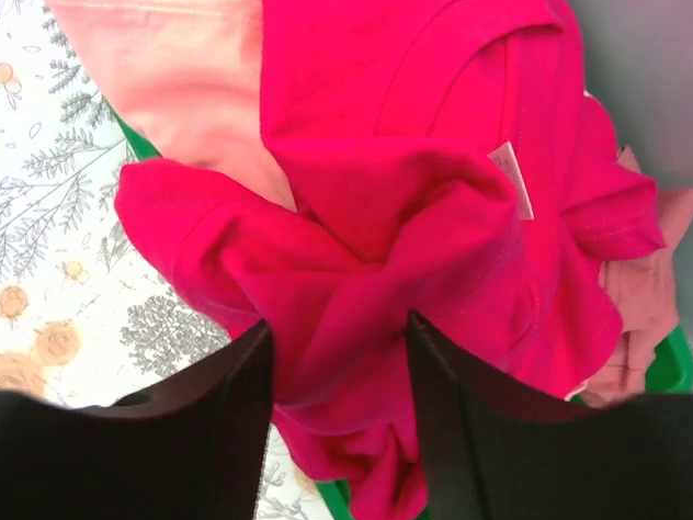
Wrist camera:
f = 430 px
- depth of point (93, 324): 11.3 inches
- point (636, 358) z-depth: 9.4 inches
- depth order point (18, 214) vs point (238, 33) - farther: point (18, 214)
- point (202, 121) depth: 7.1 inches
- range to point (14, 292): 11.0 inches
- Euclidean point (636, 358)–point (93, 324): 13.3 inches
- point (433, 143) depth value: 4.7 inches
